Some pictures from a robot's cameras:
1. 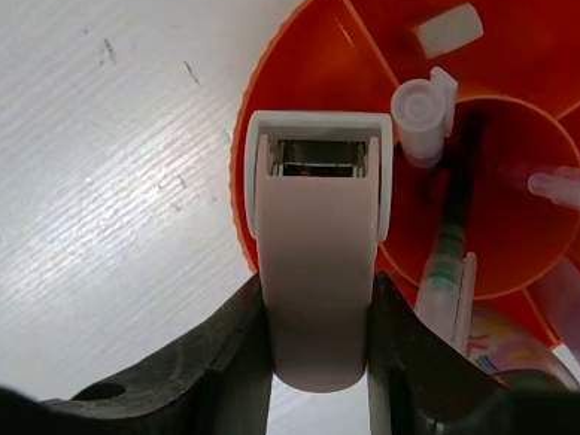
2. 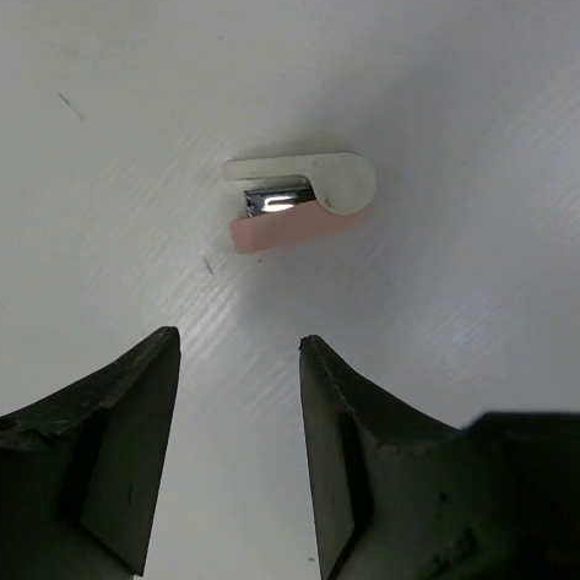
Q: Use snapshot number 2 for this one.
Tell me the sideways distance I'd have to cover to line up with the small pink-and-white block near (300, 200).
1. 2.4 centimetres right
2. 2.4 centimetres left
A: 1.
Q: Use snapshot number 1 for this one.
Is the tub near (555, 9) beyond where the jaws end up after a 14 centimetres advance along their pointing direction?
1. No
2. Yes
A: 1.
